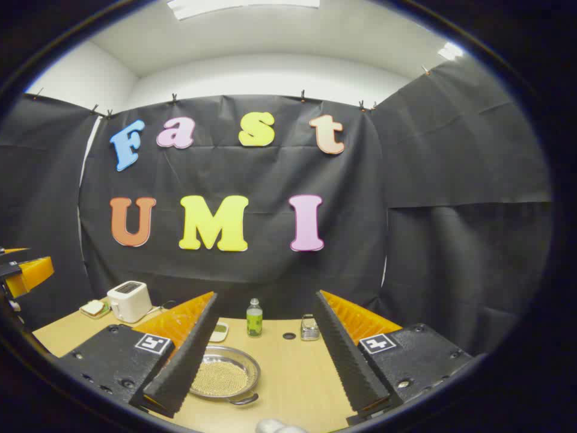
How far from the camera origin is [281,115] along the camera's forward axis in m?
1.01

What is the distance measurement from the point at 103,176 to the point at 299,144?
1199mm

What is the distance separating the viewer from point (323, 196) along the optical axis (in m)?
0.97

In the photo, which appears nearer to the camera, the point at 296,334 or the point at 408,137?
the point at 296,334

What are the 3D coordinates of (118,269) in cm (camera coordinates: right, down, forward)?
(-92.2, 33.3, 70.9)

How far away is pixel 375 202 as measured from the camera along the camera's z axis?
0.99 meters

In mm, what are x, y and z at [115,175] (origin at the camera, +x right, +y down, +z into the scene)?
(-981, -285, 744)

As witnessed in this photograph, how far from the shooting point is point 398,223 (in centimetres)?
88.7

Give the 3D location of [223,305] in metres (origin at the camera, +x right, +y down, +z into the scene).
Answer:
(-0.323, 0.519, 0.849)

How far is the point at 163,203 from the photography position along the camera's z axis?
80.5 cm

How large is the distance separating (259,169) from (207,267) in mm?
619

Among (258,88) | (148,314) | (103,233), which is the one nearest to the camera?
(148,314)

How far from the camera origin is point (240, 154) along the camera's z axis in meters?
0.95

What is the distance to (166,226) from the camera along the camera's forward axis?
0.80 meters

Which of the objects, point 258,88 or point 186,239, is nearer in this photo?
point 186,239

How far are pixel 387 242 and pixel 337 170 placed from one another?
0.52m

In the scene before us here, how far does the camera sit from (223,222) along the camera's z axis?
2.960 ft

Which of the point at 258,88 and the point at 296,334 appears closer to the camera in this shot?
the point at 296,334

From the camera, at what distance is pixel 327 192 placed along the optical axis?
0.97 m

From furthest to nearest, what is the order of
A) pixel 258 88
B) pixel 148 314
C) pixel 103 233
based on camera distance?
1. pixel 258 88
2. pixel 103 233
3. pixel 148 314

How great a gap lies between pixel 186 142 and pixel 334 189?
0.85 meters

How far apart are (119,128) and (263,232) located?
4.001 feet

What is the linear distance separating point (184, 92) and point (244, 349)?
1.78 meters
